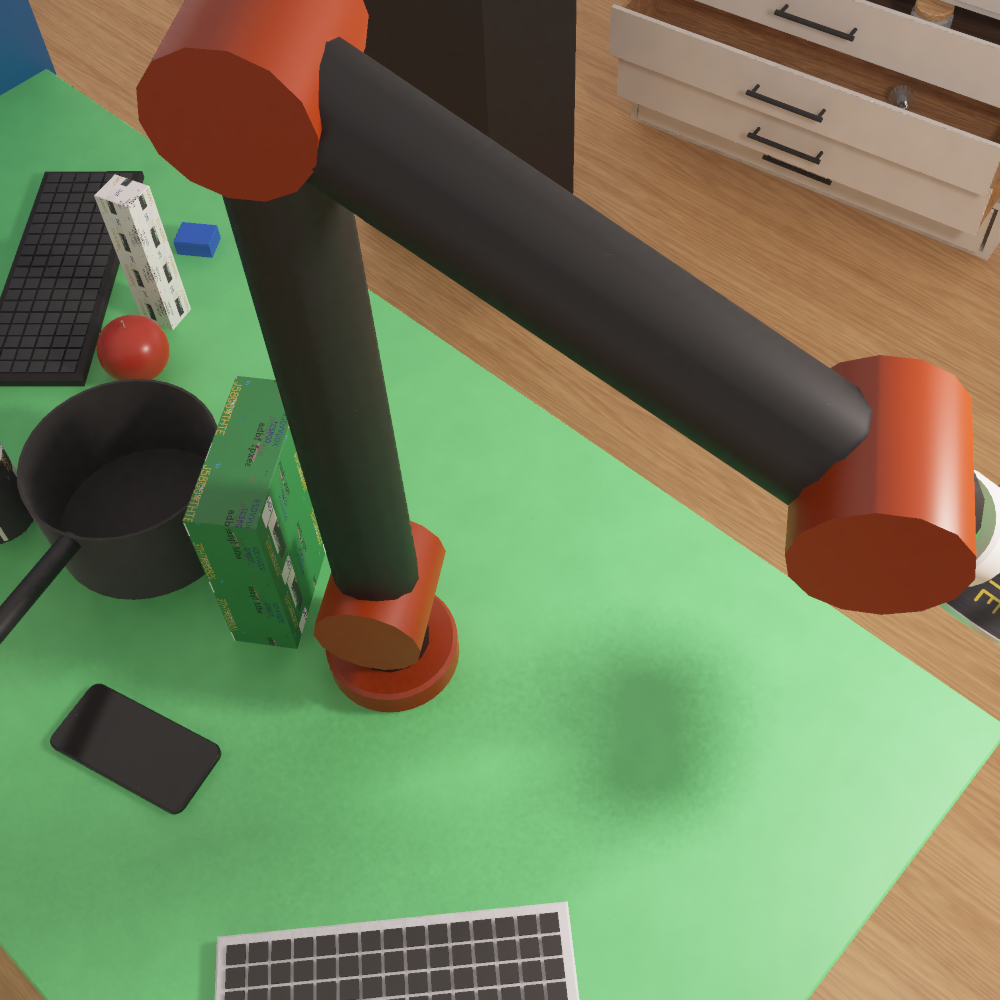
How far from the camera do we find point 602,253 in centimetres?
64.9

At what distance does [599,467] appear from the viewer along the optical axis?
1.354 metres

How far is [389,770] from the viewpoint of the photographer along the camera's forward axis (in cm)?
116.3

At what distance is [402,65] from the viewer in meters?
2.378

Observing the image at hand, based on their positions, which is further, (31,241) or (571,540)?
(31,241)

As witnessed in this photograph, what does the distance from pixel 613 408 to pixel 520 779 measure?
1.471m

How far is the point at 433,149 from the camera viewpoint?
645 millimetres

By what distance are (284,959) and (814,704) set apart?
53.3cm

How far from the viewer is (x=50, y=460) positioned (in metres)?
1.298

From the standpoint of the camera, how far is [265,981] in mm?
1042

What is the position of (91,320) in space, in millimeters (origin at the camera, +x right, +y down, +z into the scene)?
(-484, -213, 1486)

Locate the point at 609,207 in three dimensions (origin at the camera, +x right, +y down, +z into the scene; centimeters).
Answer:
(25.2, -67.2, 287.9)

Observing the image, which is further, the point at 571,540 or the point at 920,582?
the point at 571,540

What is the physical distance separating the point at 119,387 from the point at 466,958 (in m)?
0.670

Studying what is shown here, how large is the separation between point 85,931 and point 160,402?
530 mm

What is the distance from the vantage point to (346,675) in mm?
1182

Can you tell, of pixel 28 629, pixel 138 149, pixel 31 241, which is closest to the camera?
pixel 28 629
